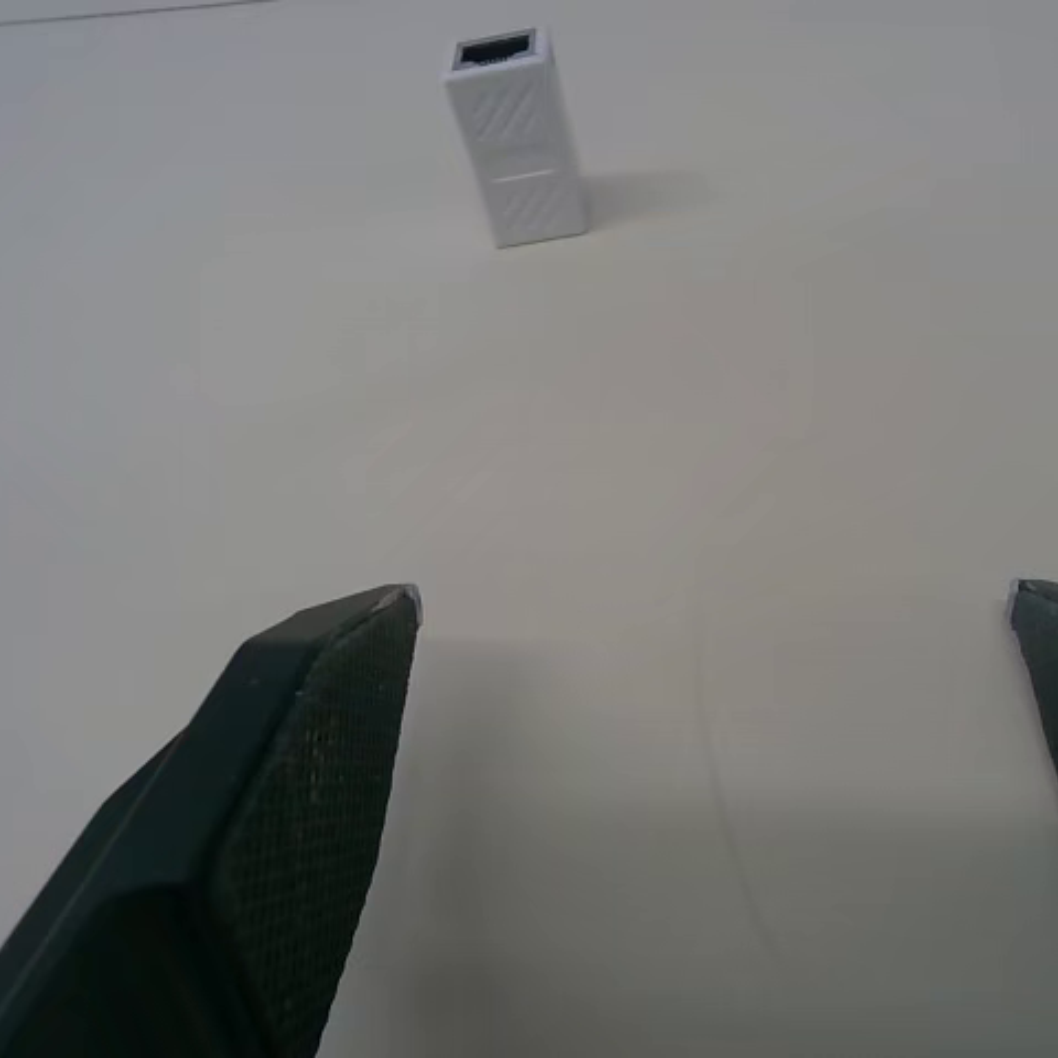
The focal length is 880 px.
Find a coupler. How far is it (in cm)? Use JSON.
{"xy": [512, 137], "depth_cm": 15.3}
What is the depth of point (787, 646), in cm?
10.4
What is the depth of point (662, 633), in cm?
10.7
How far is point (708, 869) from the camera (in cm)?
9.1
